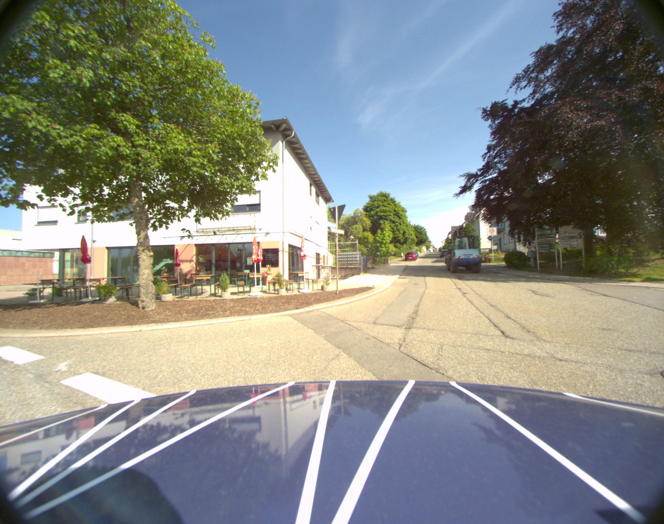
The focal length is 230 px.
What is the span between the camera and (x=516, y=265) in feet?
57.2

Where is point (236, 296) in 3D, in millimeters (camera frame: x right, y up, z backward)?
(-3623, -1180, -8755)

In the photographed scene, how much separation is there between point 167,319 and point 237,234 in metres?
7.71

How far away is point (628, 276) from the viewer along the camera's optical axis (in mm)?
11325

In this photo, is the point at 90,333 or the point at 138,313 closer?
the point at 90,333

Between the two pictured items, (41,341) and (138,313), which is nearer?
(41,341)

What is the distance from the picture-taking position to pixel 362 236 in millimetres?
33751

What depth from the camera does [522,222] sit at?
53.4 feet

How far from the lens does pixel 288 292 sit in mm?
10536

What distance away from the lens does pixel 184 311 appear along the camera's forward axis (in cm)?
694

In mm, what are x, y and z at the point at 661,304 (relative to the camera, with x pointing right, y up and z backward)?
(9067, -1104, -6437)

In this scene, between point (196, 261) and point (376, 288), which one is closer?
point (376, 288)

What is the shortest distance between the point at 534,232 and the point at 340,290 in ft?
55.4

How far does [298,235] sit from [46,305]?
11.5 metres

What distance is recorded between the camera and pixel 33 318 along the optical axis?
21.5 feet

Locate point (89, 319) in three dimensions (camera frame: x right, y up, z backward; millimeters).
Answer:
(-6459, -1466, -6185)

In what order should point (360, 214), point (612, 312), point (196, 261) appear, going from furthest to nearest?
point (360, 214), point (196, 261), point (612, 312)

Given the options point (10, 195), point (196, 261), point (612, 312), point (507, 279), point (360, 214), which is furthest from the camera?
point (360, 214)

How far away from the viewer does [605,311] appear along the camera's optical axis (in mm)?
5924

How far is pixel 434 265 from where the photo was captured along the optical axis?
2259cm

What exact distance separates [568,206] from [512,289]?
8547 mm

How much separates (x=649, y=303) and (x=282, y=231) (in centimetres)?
1375

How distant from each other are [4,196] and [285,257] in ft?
31.0
